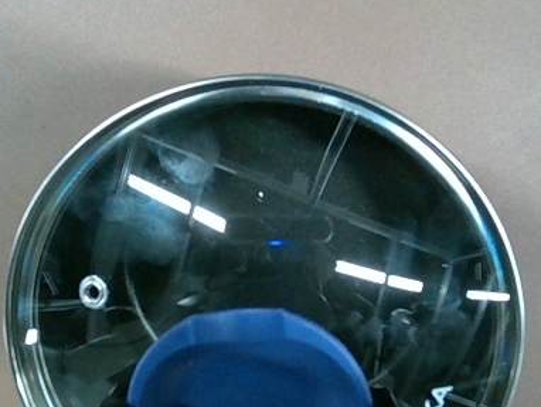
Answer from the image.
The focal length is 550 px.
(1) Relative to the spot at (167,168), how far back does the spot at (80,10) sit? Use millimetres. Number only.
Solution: 66
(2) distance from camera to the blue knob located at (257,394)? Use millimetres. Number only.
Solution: 138
